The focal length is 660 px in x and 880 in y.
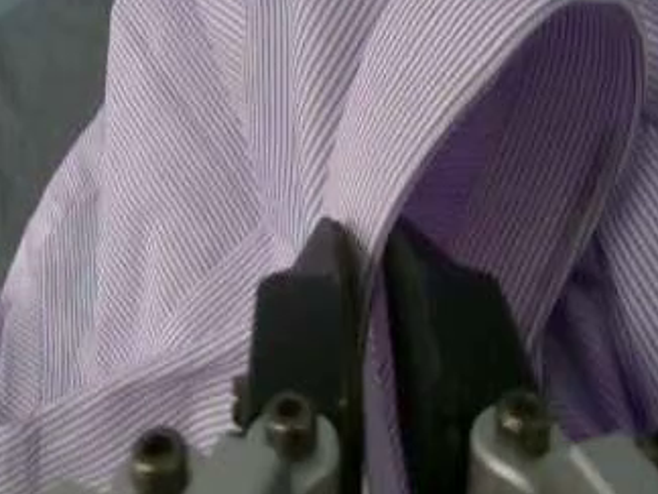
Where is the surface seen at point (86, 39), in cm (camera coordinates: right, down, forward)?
(-19.3, -12.3, 51.9)

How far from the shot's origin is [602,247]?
17.4 cm

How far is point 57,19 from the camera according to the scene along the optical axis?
0.559m

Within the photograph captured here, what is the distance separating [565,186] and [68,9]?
501 mm

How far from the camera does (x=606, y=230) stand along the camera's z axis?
0.173 m

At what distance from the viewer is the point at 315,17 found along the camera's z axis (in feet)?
0.543

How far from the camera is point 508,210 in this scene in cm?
16.9

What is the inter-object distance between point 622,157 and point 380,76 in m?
0.065

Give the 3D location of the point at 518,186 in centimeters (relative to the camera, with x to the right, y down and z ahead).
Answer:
(4.7, -1.1, 16.9)

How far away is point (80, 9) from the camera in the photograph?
0.546 metres

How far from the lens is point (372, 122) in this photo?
142mm

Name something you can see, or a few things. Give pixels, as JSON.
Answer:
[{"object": "collar", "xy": [549, 45]}]

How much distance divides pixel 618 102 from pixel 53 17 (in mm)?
524

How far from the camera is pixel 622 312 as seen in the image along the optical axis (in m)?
0.172

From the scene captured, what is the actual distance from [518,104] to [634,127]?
2.8 cm
